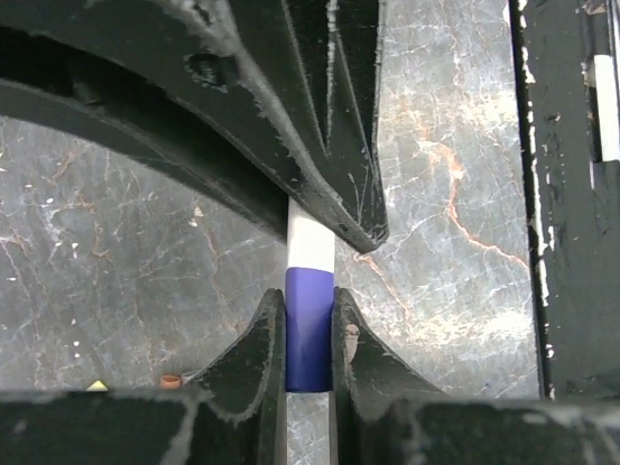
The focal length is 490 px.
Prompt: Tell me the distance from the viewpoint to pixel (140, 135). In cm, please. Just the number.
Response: 9.8

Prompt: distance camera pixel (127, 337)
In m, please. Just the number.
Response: 0.300

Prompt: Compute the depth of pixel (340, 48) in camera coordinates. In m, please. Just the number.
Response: 0.116

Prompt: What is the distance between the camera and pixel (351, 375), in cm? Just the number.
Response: 8.3

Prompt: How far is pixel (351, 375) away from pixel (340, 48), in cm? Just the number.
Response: 7.6

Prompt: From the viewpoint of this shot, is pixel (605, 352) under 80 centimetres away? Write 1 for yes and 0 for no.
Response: 1

